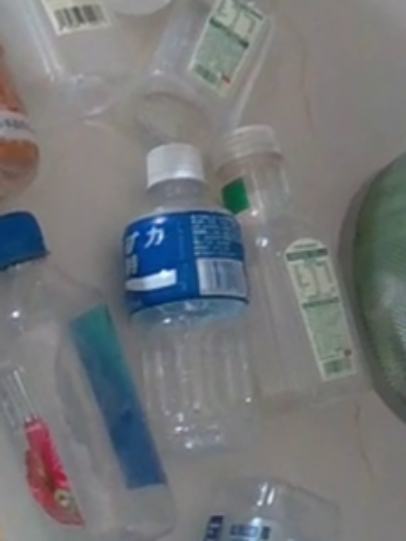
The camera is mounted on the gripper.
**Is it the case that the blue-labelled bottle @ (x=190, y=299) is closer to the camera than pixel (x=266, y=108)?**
yes

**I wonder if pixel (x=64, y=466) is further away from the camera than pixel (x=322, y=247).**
no

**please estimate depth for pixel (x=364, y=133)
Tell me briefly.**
It's 0.582 m away.

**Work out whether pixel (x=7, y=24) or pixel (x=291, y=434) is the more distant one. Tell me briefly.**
Pixel (x=291, y=434), by depth.

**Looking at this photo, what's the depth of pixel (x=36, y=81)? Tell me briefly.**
0.416 m or so.

